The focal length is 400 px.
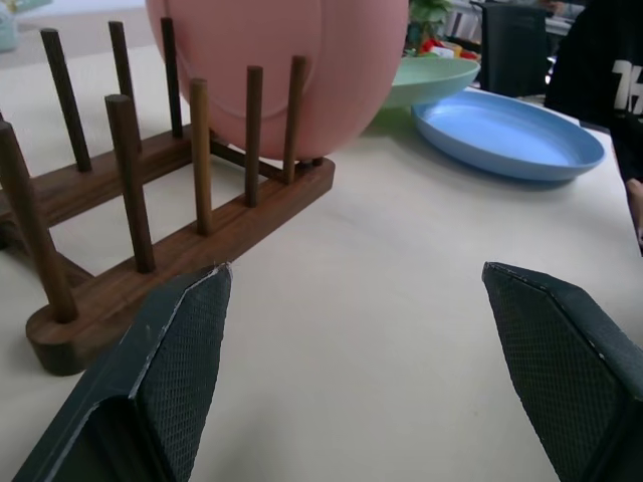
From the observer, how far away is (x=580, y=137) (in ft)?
1.394

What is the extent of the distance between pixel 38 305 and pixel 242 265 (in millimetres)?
96

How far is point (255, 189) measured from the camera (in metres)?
0.230

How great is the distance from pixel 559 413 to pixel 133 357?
74 mm

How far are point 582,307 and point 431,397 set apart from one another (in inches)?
4.36

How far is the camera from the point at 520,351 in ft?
0.280

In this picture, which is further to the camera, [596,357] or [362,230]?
[362,230]

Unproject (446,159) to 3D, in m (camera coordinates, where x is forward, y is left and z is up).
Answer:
(0.372, -0.117, 0.078)

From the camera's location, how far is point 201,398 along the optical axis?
7.9cm

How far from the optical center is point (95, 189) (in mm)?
239

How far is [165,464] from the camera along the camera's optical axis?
0.063m

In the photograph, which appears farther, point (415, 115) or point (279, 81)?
point (415, 115)

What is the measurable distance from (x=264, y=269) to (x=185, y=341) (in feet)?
0.482

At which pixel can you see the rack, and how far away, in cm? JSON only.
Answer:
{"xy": [202, 230], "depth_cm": 20.4}

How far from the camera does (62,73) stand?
0.207 meters

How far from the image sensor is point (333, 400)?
0.528 ft

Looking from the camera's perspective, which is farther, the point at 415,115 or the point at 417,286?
the point at 415,115

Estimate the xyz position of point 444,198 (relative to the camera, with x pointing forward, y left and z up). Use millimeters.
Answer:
(311, -96, 35)

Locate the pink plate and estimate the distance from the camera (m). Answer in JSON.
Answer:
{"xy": [352, 65], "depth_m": 0.211}
